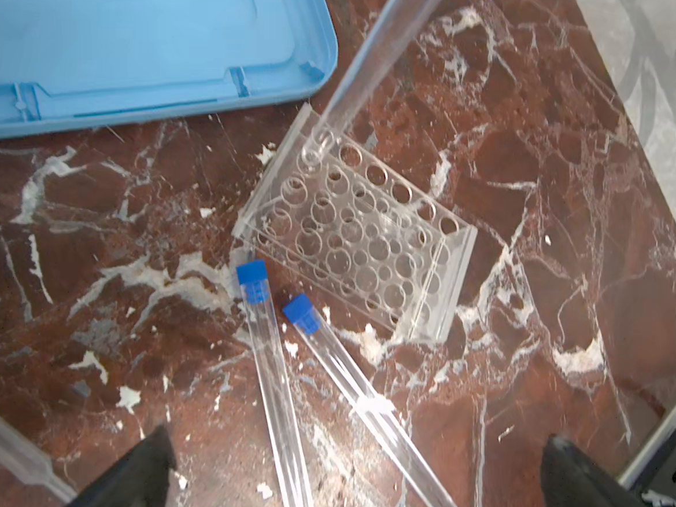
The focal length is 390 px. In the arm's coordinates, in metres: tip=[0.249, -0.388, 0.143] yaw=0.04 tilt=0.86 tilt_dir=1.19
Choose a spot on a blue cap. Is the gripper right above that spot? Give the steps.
Blue cap: pixel (299, 309)
Going straight down, the gripper lands at: (243, 409)
Gap right in the image: about 0.024 m
Gap up in the image: about 0.048 m
Image right, in the arm's axes = (cos(yaw), sin(yaw)) = (cos(0.04), sin(0.04)) = (0.999, 0.040)
Image up, in the arm's axes = (-sin(yaw), cos(yaw)) = (-0.040, 0.999)
Move = gap right * image right + gap up * image up = 0.024 * (0.999, 0.040) + 0.048 * (-0.040, 0.999) = (0.022, 0.049) m
Goal = tip + move = (0.249, -0.388) + (0.022, 0.049) = (0.271, -0.339) m
Length of the move = sqrt(0.022^2 + 0.049^2) = 0.054 m
Lined up (within 0.02 m)? 0.054 >= 0.02, so no
